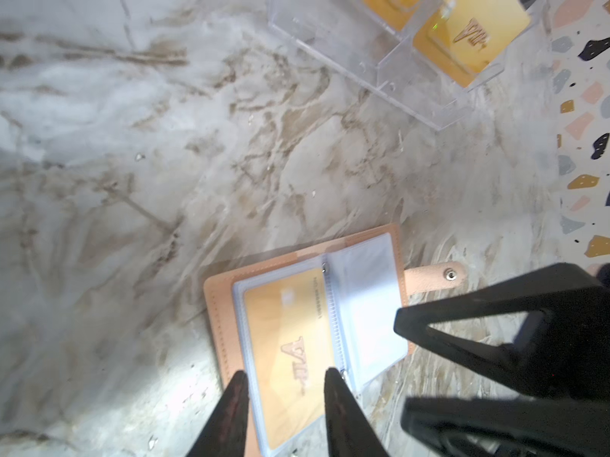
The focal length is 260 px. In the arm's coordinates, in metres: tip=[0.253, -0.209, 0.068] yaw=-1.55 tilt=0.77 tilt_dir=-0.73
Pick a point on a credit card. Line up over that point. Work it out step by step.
Credit card: pixel (281, 340)
Spot straight below the gripper: (235, 344)
Offset right in the picture: about 0.028 m
Offset up in the picture: about -0.003 m
Picture right, in the arm's axes = (cos(yaw), sin(yaw)) = (cos(-1.55), sin(-1.55)) = (0.021, -1.000)
Picture up, in the arm's axes = (-sin(yaw), cos(yaw)) = (1.000, 0.021)
Move = offset right * picture right + offset up * picture up = 0.028 * (0.021, -1.000) + (-0.003) * (1.000, 0.021) = (-0.002, -0.028) m
Goal = tip + move = (0.253, -0.209) + (-0.002, -0.028) = (0.251, -0.237) m
Distance to move = sqrt((-0.002)^2 + (-0.028)^2) = 0.028 m
Lined up already (within 0.02 m)? 0.028 >= 0.02, so no
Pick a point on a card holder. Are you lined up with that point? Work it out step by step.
Card holder: pixel (220, 304)
Spot straight below the gripper: (235, 344)
Offset right in the picture: about -0.009 m
Offset up in the picture: about 0.020 m
Picture right, in the arm's axes = (cos(yaw), sin(yaw)) = (cos(-1.55), sin(-1.55)) = (0.021, -1.000)
Picture up, in the arm's axes = (-sin(yaw), cos(yaw)) = (1.000, 0.021)
Move = offset right * picture right + offset up * picture up = -0.009 * (0.021, -1.000) + 0.020 * (1.000, 0.021) = (0.020, 0.009) m
Goal = tip + move = (0.253, -0.209) + (0.020, 0.009) = (0.273, -0.200) m
Distance to move = sqrt(0.020^2 + 0.009^2) = 0.022 m
Lined up (within 0.02 m)? 0.022 >= 0.02, so no
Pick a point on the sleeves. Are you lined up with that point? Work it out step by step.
Sleeves: pixel (364, 308)
Spot straight below the gripper: (235, 344)
Offset right in the picture: about 0.096 m
Offset up in the picture: about 0.008 m
Picture right, in the arm's axes = (cos(yaw), sin(yaw)) = (cos(-1.55), sin(-1.55)) = (0.021, -1.000)
Picture up, in the arm's axes = (-sin(yaw), cos(yaw)) = (1.000, 0.021)
Move = offset right * picture right + offset up * picture up = 0.096 * (0.021, -1.000) + 0.008 * (1.000, 0.021) = (0.010, -0.096) m
Goal = tip + move = (0.253, -0.209) + (0.010, -0.096) = (0.263, -0.305) m
Distance to move = sqrt(0.010^2 + (-0.096)^2) = 0.097 m
Lined up (within 0.02 m)? 0.097 >= 0.02, so no
